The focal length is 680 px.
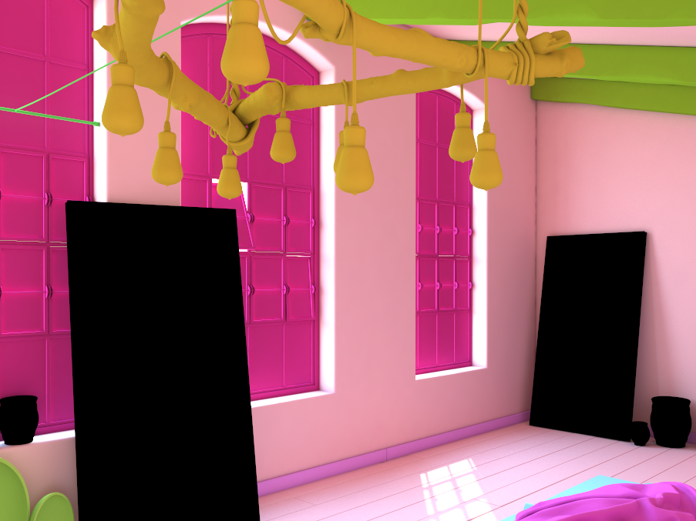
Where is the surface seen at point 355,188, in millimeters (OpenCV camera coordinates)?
(20, -186, 1760)

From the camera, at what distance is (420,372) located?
701 cm

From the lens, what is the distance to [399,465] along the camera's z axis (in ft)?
20.1

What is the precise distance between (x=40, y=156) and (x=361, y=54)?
2.99 metres

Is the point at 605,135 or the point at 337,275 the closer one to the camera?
the point at 337,275

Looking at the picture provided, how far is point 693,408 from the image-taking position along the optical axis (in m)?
6.96

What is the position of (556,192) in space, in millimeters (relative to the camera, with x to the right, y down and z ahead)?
(2471, -801, 8102)

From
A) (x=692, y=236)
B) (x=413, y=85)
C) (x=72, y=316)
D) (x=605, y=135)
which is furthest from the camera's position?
(x=605, y=135)

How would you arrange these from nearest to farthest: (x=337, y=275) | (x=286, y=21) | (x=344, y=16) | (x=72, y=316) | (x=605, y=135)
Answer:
(x=344, y=16) < (x=72, y=316) < (x=286, y=21) < (x=337, y=275) < (x=605, y=135)

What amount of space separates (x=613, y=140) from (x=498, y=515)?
462 centimetres

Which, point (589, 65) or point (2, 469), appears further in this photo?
point (589, 65)

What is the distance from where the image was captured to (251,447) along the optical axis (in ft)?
15.2

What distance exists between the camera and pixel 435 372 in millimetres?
7169

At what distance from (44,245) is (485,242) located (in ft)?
15.4

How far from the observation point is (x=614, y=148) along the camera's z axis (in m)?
7.62

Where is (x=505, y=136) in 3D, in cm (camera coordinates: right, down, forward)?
(179, -141, 782)

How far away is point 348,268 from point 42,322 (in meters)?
2.59

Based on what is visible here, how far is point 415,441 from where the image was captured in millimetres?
6607

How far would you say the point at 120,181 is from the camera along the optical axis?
14.9 feet

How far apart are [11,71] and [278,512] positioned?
3.45 meters

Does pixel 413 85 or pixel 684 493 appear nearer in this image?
pixel 413 85

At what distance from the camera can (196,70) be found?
17.1 feet

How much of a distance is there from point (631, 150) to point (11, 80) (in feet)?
20.0
